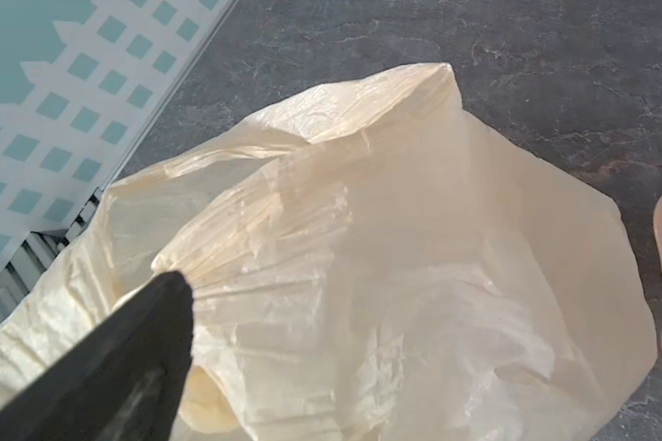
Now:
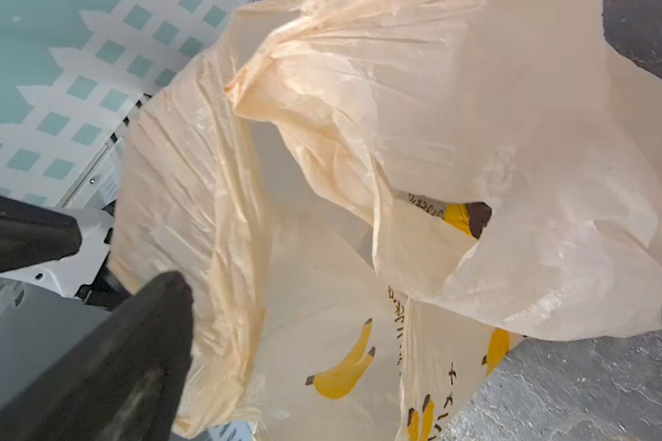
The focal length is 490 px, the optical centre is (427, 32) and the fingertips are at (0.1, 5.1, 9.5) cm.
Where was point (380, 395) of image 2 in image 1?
out of view
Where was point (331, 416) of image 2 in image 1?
out of view
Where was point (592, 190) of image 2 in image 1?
[488, 339]
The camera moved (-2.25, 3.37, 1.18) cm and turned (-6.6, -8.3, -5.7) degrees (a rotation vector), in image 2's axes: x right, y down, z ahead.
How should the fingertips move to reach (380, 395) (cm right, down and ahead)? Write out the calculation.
In image 1: out of view, so can't triangulate
Depth ≈ 30.1 cm
Right of the camera ≈ -2.9 cm
Down from the camera ≈ 20.8 cm
Offset = (right, down, depth) − fingertips = (-2.9, 20.8, 30.1) − (0.1, 5.1, 9.5) = (-3.0, 15.7, 20.6) cm
Between the fingers? no
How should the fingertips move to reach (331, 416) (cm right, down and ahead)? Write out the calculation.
In image 1: out of view, so can't triangulate
Depth ≈ 27.8 cm
Right of the camera ≈ -5.4 cm
Down from the camera ≈ 20.3 cm
Offset = (right, down, depth) − fingertips = (-5.4, 20.3, 27.8) − (0.1, 5.1, 9.5) = (-5.5, 15.2, 18.3) cm
Between the fingers? no
